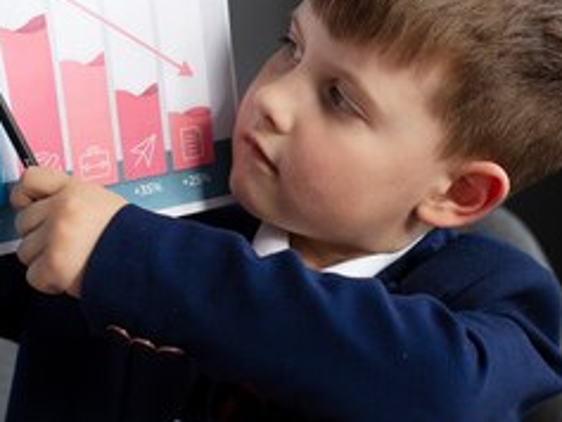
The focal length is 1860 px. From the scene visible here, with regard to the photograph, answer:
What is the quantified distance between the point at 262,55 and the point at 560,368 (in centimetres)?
159

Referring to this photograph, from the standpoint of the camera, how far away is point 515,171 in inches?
47.2

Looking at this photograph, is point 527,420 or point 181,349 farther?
point 527,420

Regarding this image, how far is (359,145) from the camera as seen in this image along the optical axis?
3.67ft

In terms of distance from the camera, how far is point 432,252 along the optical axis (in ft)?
3.89

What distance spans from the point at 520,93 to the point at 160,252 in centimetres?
28

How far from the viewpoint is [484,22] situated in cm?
113

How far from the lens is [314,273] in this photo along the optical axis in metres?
1.02

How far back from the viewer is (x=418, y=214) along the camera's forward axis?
1.18 metres

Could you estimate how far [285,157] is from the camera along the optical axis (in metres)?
1.11

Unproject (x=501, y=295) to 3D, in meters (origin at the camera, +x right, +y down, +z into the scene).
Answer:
(0.13, 0.05, 1.12)

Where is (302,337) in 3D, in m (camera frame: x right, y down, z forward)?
(0.01, 0.07, 0.99)

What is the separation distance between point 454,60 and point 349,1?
0.24 ft

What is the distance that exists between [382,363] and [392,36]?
219mm

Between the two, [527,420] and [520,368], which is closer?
[520,368]

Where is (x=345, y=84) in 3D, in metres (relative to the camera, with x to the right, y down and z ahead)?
(0.04, -0.08, 1.12)

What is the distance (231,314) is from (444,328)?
0.38ft

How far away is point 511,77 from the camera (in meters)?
1.14

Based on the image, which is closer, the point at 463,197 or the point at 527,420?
the point at 463,197

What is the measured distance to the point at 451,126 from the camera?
1146 millimetres

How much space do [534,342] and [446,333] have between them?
0.11 m
